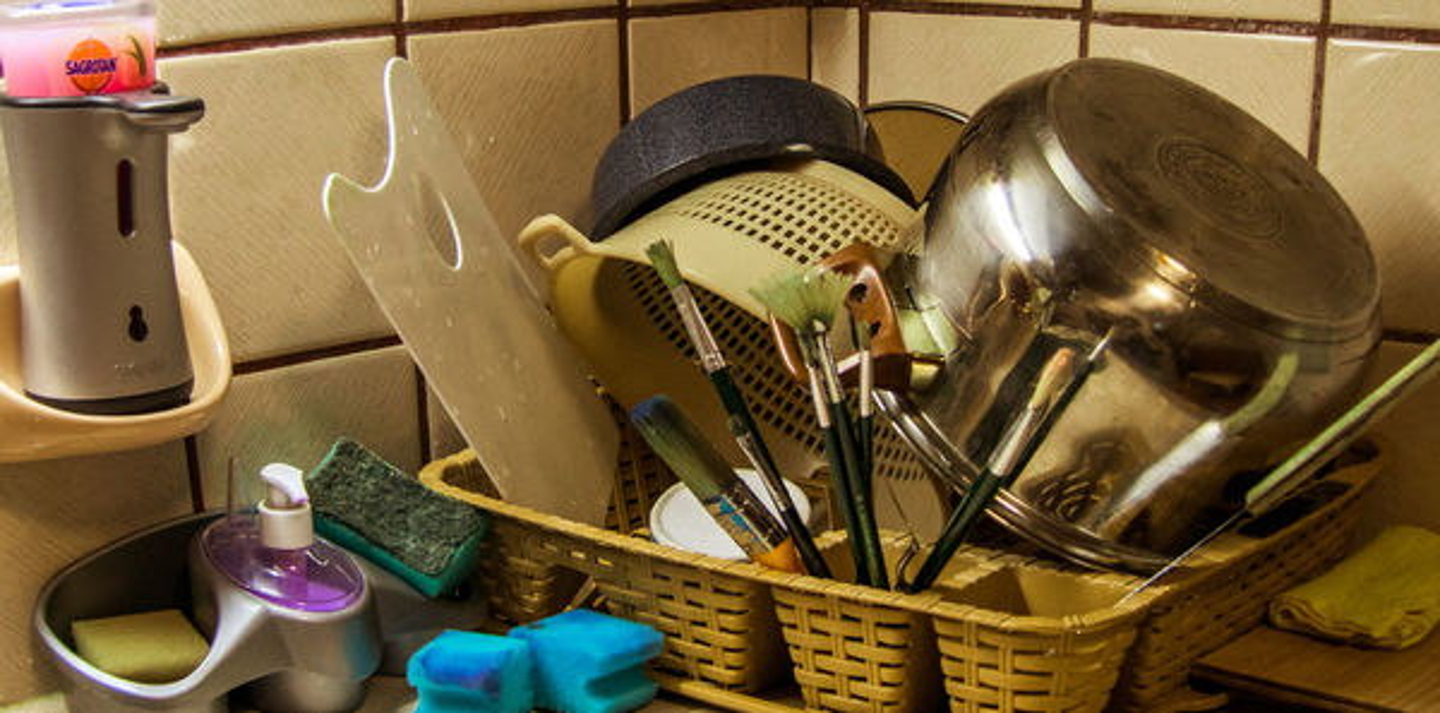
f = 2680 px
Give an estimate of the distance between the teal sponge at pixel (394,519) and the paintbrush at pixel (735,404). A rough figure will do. 18 centimetres
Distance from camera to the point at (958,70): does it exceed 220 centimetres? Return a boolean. False
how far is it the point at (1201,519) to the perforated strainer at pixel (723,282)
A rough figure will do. 25 centimetres
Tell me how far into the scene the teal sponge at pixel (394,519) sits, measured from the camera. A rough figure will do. 128 centimetres
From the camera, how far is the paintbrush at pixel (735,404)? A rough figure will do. 122 centimetres
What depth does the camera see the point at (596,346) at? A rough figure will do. 138 centimetres
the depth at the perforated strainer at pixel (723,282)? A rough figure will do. 126 centimetres
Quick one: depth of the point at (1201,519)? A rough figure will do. 122 centimetres
